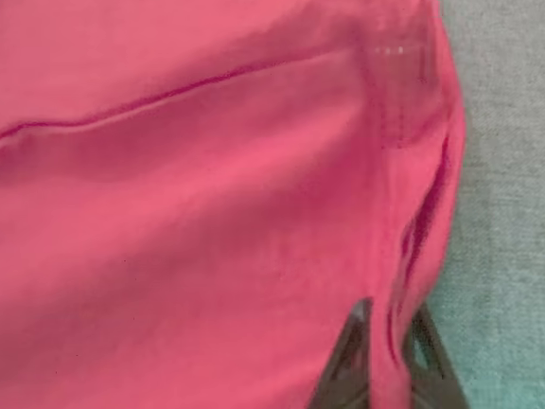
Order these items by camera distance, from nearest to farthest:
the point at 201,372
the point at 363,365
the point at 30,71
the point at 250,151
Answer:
the point at 363,365 < the point at 201,372 < the point at 250,151 < the point at 30,71

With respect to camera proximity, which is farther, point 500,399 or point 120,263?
point 120,263

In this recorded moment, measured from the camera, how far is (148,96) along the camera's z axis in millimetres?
132

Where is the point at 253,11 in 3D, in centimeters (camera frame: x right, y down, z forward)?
(-0.5, -6.5, 17.3)

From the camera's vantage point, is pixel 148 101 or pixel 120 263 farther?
pixel 148 101

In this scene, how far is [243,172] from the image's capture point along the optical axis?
0.379 ft

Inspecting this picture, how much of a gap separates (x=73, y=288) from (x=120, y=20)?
0.109 meters

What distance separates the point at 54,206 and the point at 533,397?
121 mm

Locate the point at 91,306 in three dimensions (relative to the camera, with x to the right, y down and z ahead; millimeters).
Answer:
(-38, 22, 109)

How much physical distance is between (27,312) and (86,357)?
16mm

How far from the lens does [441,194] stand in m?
0.103

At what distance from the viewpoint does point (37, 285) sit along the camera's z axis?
112 mm

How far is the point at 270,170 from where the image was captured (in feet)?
0.373

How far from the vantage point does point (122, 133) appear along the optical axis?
133 mm

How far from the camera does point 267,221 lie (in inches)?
4.38

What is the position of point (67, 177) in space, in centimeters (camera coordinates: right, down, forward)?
(-5.1, -0.6, 13.5)

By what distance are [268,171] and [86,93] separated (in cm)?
6.4

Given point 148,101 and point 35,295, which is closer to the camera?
point 35,295

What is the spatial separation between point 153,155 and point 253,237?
0.037m

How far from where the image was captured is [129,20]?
183 mm

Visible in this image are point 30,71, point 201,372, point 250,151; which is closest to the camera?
point 201,372

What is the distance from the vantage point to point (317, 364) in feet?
0.299

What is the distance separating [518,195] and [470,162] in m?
0.016
